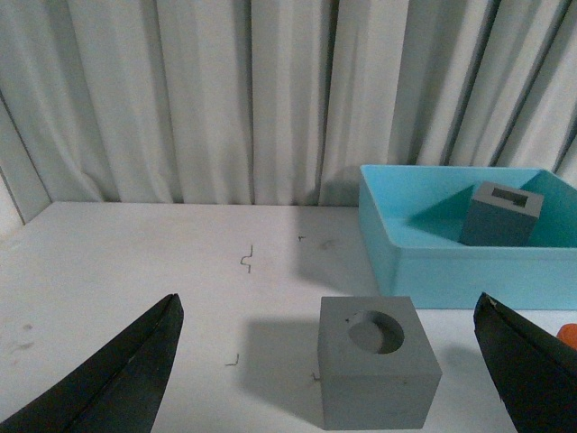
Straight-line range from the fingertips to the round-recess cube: 21 centimetres.
